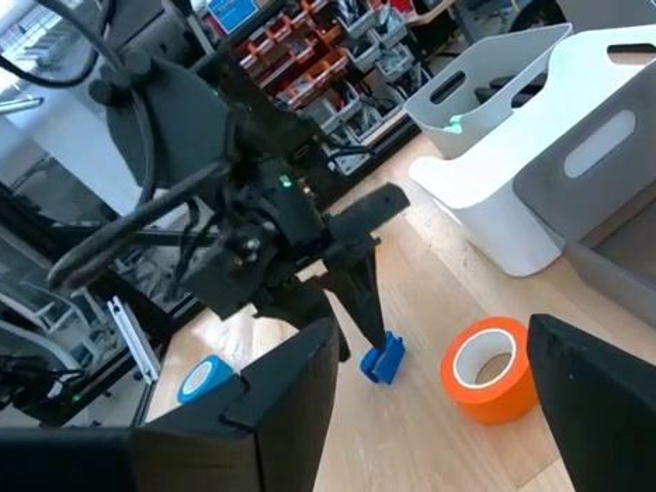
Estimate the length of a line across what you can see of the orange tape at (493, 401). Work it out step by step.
Real size ≈ 6.4 cm
Edges: (478, 322), (495, 423)
Apparent size = sqrt((495 - 478)^2 + (423 - 322)^2) = 102 px
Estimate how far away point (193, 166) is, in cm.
24.7
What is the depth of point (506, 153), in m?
0.431
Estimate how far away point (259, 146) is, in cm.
31.0
